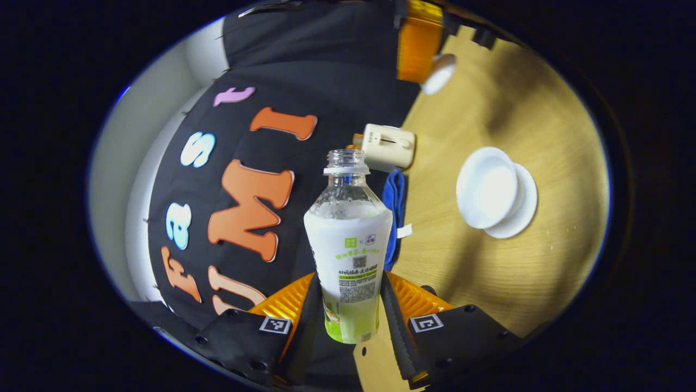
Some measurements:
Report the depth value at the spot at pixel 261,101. 66.7 cm
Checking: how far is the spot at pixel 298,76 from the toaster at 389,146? 66.2 cm
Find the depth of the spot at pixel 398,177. 50.3 cm
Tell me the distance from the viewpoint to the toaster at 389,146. 46.3 cm
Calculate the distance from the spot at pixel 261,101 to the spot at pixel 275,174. 49.0 cm
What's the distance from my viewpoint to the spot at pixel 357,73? 53.4 cm
